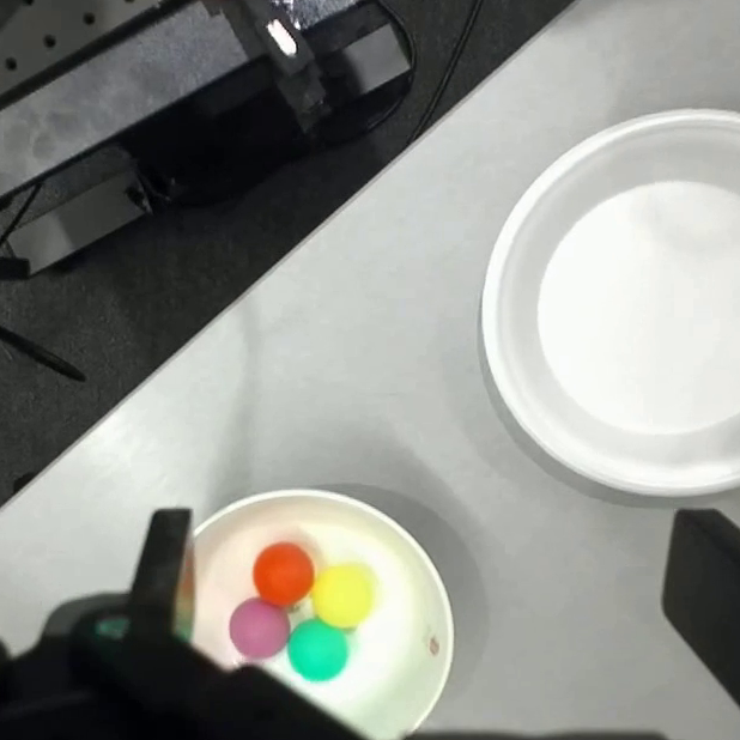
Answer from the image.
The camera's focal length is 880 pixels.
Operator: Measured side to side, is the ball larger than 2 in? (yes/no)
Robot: No
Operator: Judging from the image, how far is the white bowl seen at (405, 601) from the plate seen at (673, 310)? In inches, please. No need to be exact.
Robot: 9
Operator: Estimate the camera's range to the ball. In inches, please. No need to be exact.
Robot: 21
